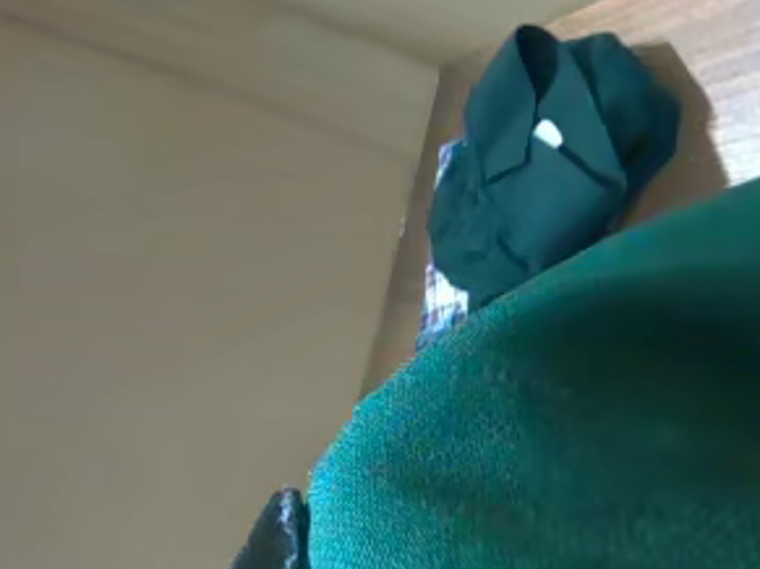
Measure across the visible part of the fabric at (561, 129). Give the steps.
Real span ≈ 21.2 cm
Endpoints: (442, 269), (627, 53)
Apparent span = √((627 - 442)² + (269 - 53)²) = 284 px
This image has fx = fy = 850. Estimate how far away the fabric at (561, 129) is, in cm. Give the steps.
Depth = focal length · real span / apparent span = 850 · 21.2 / 284 = 63.5 cm
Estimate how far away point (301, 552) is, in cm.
7.6
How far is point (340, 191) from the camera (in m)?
0.952
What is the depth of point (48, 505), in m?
0.855
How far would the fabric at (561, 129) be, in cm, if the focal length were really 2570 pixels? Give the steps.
Depth = focal length · real span / apparent span = 2570 · 21.2 / 284 = 191.8 cm
